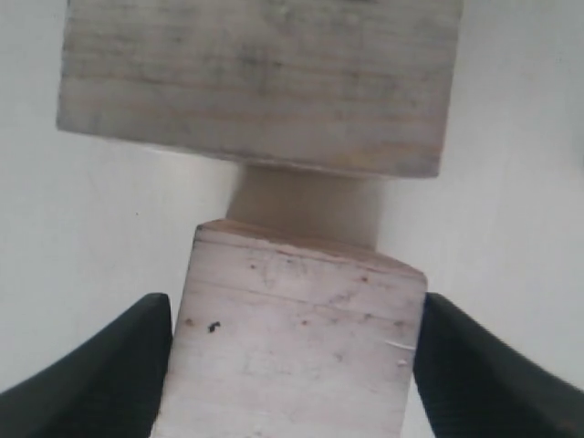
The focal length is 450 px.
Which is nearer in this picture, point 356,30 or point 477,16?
point 356,30

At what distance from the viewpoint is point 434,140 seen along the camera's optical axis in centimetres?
9.9

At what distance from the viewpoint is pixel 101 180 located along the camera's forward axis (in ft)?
0.563

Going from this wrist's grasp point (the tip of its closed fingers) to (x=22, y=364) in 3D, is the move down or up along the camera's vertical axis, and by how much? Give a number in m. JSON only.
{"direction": "down", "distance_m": 0.029}

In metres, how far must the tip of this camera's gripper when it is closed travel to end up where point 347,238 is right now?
0.059

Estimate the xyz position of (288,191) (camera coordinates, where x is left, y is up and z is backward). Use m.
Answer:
(0.001, 0.004, -0.171)

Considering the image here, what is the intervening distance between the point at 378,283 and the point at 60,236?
0.128 meters

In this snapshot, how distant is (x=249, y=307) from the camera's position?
105mm

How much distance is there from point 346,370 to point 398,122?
5.8cm

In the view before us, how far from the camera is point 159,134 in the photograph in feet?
0.316

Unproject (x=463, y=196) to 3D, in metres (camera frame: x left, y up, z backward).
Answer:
(-0.065, 0.002, -0.170)

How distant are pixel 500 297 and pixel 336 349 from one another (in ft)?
0.316

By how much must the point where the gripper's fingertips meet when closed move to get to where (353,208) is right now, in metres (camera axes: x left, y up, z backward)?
(-0.022, 0.031, -0.051)

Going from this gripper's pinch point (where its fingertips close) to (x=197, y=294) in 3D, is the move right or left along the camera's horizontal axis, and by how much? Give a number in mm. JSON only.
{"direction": "left", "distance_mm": 23}

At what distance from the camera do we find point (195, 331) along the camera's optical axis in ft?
0.346

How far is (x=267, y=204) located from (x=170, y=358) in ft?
0.251

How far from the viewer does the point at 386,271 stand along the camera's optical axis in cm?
10.5

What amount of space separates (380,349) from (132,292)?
10.7 centimetres

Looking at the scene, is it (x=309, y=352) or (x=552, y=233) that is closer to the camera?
(x=309, y=352)

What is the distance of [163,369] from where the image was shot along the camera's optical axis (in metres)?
0.111

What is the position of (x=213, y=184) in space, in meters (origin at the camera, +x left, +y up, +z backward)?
(0.030, 0.007, -0.171)

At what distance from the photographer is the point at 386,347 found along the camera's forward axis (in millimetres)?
105

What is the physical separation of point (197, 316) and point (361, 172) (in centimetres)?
5.1

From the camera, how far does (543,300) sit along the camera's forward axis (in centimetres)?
17.2
